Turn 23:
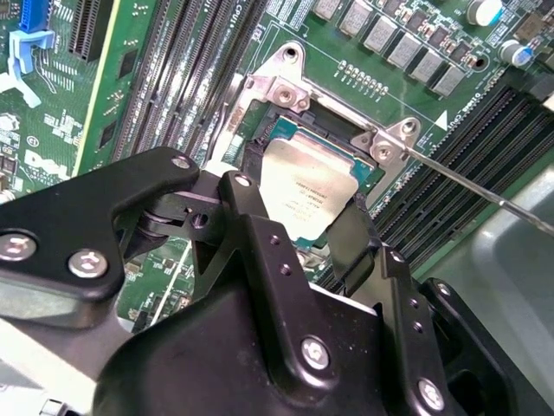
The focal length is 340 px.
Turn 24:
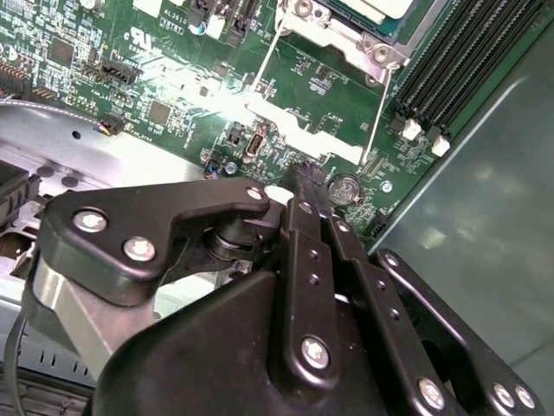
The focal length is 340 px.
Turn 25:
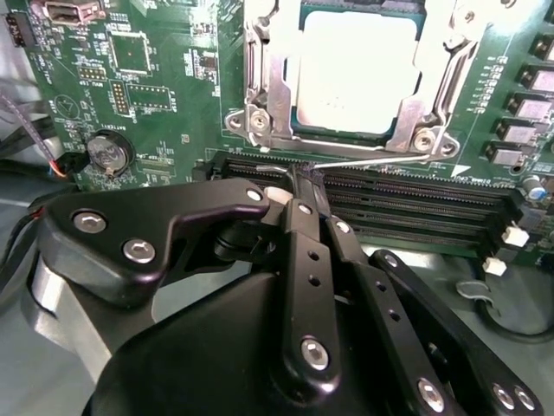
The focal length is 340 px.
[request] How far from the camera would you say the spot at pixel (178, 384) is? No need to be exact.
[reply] 5 centimetres
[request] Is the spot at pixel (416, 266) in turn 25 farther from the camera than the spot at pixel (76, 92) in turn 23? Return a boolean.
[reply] true
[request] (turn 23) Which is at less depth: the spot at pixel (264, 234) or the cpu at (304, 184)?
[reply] the spot at pixel (264, 234)
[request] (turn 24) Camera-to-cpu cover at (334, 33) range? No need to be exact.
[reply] 17 centimetres
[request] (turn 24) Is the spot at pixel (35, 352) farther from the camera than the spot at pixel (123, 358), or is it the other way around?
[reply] the spot at pixel (35, 352)
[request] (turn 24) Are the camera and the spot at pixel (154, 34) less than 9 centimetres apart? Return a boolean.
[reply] false
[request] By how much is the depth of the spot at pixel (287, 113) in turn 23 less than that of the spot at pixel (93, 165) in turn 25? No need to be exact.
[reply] 5 centimetres
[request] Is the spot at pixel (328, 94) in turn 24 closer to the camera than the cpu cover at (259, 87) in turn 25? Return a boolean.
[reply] false
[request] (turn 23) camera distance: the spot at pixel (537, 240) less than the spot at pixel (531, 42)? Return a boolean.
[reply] false
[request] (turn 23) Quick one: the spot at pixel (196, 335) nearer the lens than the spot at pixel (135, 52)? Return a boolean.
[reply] true
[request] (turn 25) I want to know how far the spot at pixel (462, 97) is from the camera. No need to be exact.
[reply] 13 centimetres
